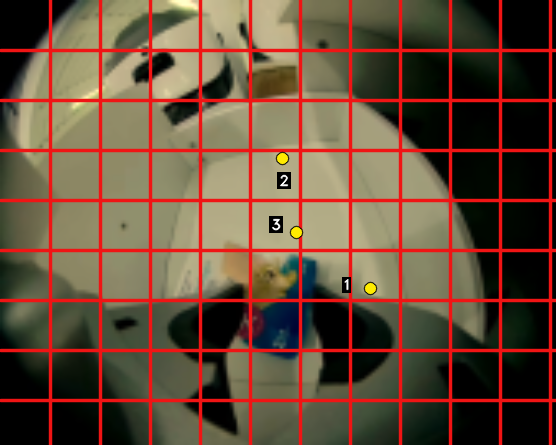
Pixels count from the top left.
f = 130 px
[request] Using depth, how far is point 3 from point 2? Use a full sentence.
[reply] The real-world distance between point 3 and point 2 is approximately 4.8 in.
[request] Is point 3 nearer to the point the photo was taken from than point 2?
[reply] Yes
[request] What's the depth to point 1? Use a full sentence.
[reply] In camera coordinates, point 1 has a depth of 4.1 in.
